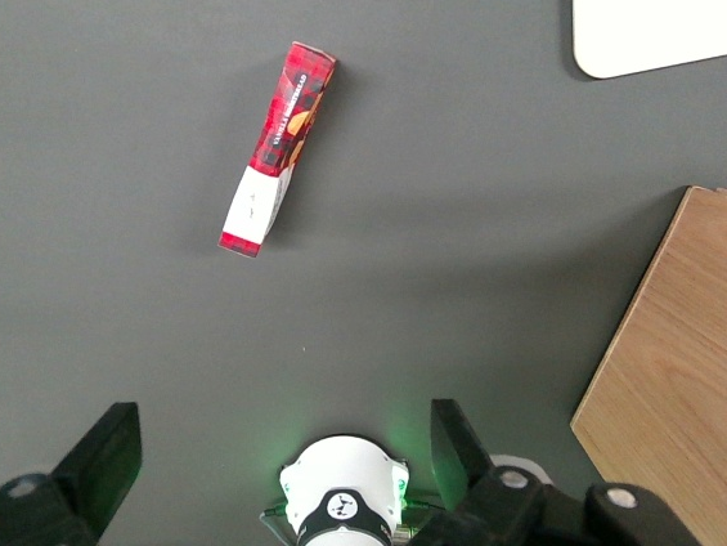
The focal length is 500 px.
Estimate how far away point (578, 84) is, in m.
0.537
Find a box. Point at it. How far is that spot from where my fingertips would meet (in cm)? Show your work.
Where the fingertips would meet: at (281, 403), depth ≈ 16.3 cm
Box: at (277, 151), depth ≈ 48.6 cm
Forward = object depth − fingertip depth = 48.6 − 16.3 = 32.3 cm
Right of the fingertips ≈ -2.8 cm
Down from the fingertips ≈ -14.2 cm
Distance = √(forward² + right² + down²) = √(32.3² + (-2.8)² + (-14.2)²) = 35.4 cm
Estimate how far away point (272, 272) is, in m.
0.629
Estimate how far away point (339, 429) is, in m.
0.709
